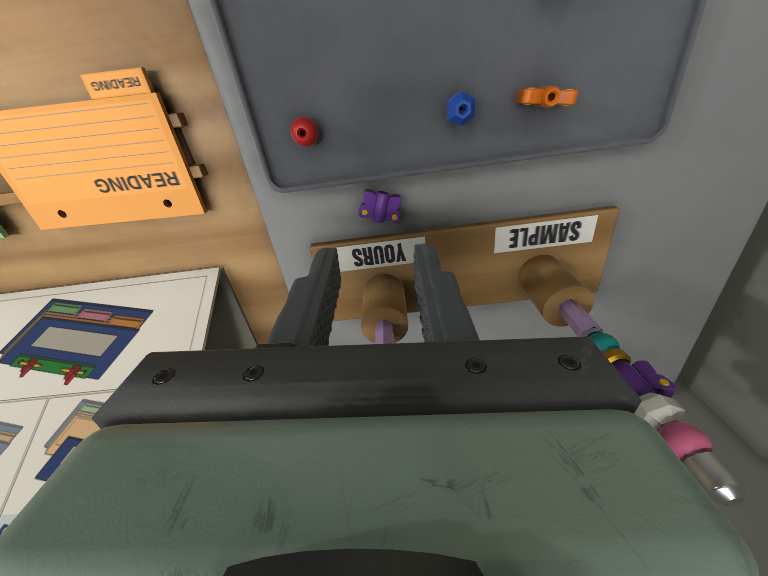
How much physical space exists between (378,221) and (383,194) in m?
0.019

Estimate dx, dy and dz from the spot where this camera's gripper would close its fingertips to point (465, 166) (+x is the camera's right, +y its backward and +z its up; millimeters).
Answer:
(56, -37, 64)

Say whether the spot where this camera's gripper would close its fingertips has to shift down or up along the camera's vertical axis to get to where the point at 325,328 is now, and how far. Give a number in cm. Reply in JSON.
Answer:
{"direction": "down", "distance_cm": 2.8}

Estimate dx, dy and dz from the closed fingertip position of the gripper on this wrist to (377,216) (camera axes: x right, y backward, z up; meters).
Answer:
(-0.001, -0.053, 0.036)

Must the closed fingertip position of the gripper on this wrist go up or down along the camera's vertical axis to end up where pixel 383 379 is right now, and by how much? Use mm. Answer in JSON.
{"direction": "down", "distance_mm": 33}

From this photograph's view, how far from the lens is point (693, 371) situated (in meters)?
0.340

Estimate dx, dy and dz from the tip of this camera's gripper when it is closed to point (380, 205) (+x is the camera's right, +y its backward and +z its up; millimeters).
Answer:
(1, -48, 42)

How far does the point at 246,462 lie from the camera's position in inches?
2.12

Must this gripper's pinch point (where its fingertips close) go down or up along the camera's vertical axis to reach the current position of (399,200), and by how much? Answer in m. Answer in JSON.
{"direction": "up", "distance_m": 0.046}

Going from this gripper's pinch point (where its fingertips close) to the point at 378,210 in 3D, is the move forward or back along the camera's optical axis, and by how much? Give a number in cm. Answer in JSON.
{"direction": "forward", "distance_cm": 5.0}

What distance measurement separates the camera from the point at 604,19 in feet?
0.546

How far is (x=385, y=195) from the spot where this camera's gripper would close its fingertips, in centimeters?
6.7

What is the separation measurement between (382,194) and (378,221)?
1.9cm

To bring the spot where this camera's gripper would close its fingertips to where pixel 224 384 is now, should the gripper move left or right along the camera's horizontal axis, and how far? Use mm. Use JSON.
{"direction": "left", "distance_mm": 31}

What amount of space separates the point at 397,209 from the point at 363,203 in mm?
24

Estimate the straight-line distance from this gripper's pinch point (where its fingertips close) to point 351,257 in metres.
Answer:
0.074

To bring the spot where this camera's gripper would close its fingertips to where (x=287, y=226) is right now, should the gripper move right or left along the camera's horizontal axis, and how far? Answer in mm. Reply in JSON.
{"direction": "left", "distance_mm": 66}

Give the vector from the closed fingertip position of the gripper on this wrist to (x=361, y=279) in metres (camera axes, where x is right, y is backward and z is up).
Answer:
(-0.014, -0.081, -0.006)

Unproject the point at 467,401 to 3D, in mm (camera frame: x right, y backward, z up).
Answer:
(17, -63, -23)

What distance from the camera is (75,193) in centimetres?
22.3
